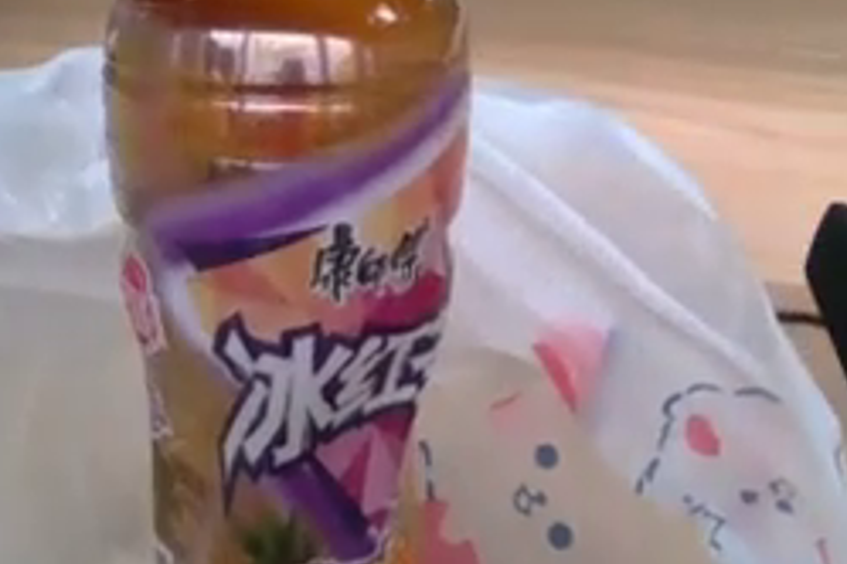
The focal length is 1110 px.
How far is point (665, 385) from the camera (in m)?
0.282
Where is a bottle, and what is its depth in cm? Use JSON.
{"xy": [284, 35], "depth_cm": 15.1}
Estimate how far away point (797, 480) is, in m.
0.248
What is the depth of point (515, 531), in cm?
31.8
